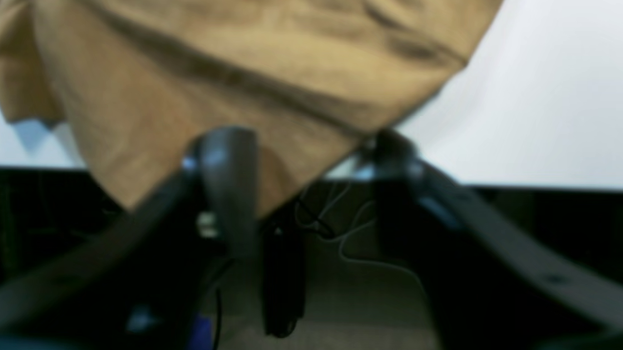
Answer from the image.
1. Please compute the straight-line distance between the point at column 257, row 99 and the point at column 429, row 139. Report lengths in millimetres. Format: JSON
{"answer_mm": 65}
2. How much distance separates the camera from the point at column 136, row 169 in millimetres? Format: JSON
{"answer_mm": 109}
3. At what distance from the camera does the point at column 49, row 40 appear in millimetres? Format: JSON
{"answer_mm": 113}
4. Is it more than 50 millimetres from the camera to the point at column 439, row 145? Format: JSON
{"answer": true}
5. I want to know how far the point at column 257, row 99 is from the camera. Report lengths in millimetres. Format: JSON
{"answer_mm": 113}
6. In this picture, how far from the camera is the point at column 393, row 37 in millimetres? Format: JSON
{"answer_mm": 107}
